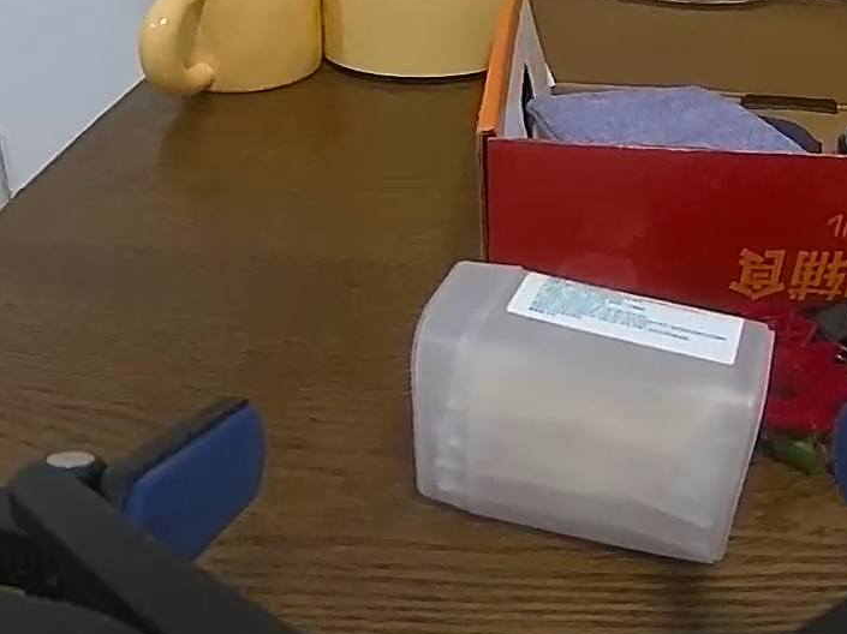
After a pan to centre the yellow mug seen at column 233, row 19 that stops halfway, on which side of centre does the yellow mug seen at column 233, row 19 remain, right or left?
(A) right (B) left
(B)
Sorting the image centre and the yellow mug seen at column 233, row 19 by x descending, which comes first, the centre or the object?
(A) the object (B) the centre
(B)
